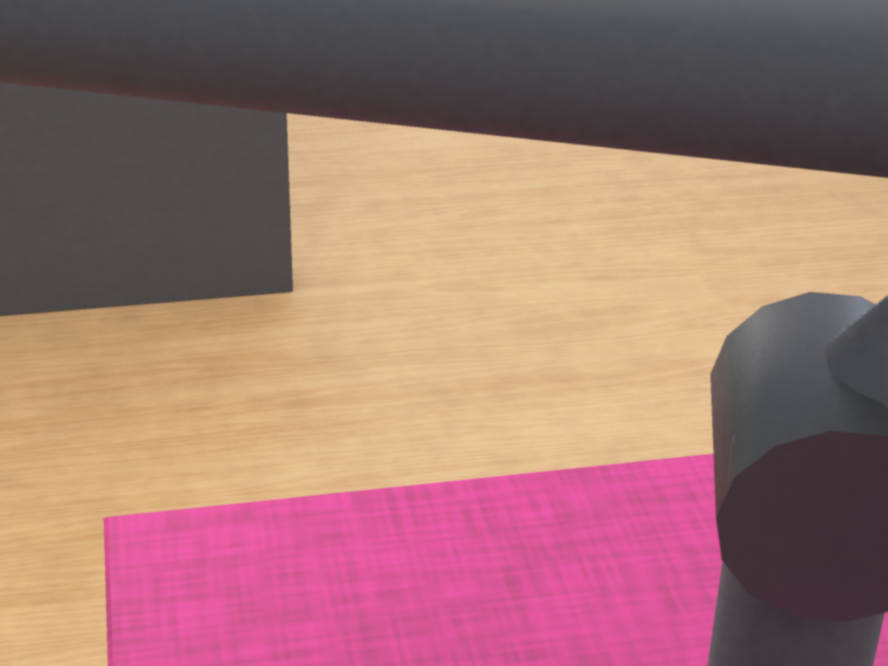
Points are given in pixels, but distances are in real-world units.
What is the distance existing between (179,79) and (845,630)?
0.21 m

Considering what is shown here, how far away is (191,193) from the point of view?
2.39m

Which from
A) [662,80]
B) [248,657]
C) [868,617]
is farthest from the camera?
[248,657]

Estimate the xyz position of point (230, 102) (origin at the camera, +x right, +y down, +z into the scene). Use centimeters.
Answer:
(-5.4, -5.8, 41.0)

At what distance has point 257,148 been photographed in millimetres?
2373

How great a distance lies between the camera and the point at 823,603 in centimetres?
36.7

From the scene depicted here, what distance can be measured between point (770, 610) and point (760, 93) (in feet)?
0.41

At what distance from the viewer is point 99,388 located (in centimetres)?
228.5

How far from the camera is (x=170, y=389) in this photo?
2.29 meters

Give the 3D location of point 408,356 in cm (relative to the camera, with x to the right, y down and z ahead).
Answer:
(-5.1, 3.5, 237.0)

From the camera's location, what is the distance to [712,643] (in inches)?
16.26

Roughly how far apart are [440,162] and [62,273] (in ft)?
2.56

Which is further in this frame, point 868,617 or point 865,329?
point 868,617

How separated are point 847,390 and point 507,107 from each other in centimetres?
10.0

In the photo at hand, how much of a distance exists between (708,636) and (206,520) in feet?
0.64

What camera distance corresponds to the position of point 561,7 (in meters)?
0.36

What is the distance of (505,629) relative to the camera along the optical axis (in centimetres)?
57.5

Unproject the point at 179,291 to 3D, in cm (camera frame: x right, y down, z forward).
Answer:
(-40.6, -6.3, 247.5)

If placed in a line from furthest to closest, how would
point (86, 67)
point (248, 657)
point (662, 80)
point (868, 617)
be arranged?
point (248, 657) → point (86, 67) → point (868, 617) → point (662, 80)

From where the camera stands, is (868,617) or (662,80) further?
(868,617)

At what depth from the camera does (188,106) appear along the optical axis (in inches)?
91.21

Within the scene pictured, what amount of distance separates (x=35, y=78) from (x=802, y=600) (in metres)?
0.24

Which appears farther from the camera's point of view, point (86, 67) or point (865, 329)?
point (86, 67)
